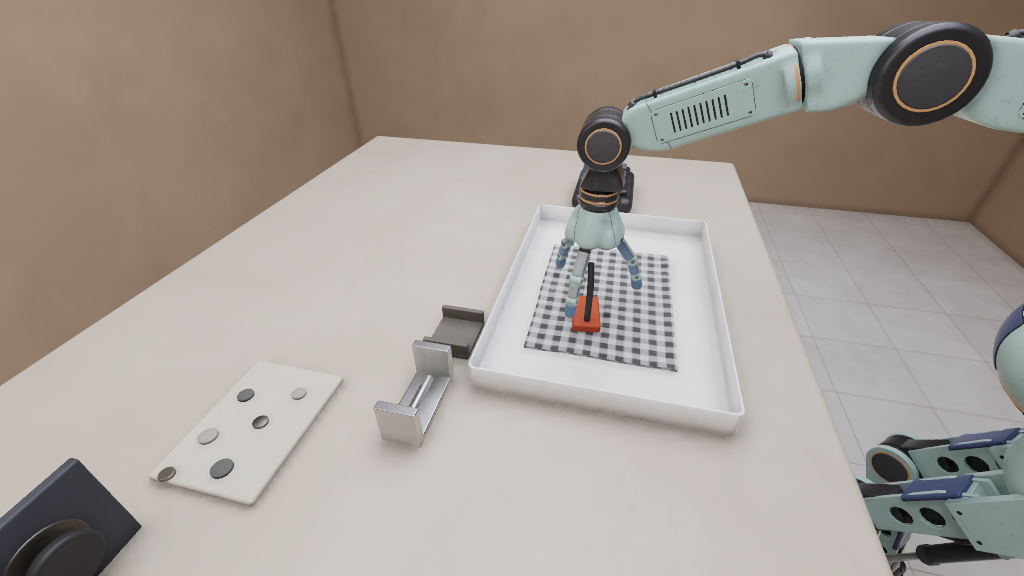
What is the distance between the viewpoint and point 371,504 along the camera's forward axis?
576 millimetres

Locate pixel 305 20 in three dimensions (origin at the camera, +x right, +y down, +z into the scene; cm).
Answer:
(-119.3, -154.5, 264.0)

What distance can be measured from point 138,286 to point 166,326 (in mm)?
1391

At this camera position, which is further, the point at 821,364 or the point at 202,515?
the point at 821,364

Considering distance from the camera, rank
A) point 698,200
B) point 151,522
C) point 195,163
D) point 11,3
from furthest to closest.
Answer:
point 195,163 → point 11,3 → point 698,200 → point 151,522

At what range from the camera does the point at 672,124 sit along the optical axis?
585 mm

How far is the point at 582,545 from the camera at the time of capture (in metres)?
0.534

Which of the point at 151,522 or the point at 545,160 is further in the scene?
the point at 545,160

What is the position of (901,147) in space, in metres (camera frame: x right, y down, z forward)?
(2.161, -0.779, 2.536)

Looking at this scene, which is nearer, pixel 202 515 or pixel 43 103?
pixel 202 515

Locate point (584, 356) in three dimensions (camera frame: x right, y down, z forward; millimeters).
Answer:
(123, 117, 778)

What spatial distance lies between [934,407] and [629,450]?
5.325 ft

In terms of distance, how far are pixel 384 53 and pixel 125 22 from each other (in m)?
1.448

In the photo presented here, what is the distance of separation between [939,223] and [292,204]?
3.398 meters

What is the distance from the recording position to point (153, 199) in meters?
1.918

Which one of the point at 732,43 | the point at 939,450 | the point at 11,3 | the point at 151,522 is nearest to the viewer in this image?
the point at 151,522

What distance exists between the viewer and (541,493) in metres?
0.586

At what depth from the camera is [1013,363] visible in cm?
62.7

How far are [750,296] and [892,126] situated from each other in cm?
240.9

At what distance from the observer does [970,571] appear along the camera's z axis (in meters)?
1.166

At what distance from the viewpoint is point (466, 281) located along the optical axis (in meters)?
0.969

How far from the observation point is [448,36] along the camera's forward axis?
9.089ft

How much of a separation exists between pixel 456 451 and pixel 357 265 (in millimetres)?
545
